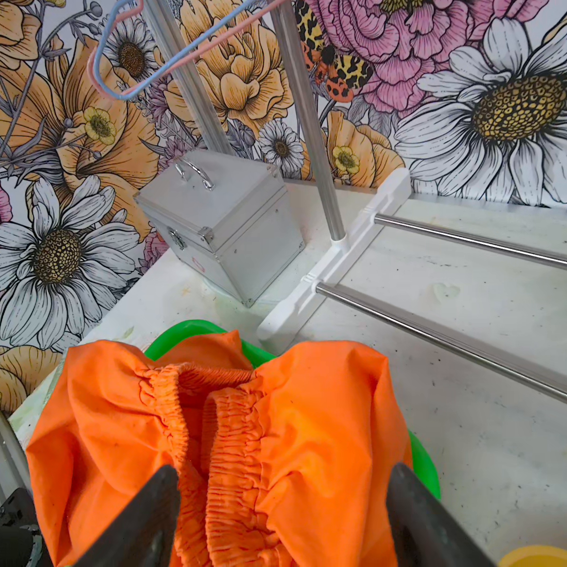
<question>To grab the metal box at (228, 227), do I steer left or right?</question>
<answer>left</answer>
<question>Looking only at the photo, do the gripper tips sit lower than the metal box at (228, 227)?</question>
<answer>yes</answer>
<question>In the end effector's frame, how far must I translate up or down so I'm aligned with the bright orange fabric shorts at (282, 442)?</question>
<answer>0.130 m down</answer>
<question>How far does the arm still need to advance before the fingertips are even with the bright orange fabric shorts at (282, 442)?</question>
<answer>0.122 m</answer>
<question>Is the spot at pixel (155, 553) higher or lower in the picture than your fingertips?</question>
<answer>lower</answer>
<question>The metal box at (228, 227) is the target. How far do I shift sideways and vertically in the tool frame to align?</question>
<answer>0.080 m left, 0.034 m down</answer>
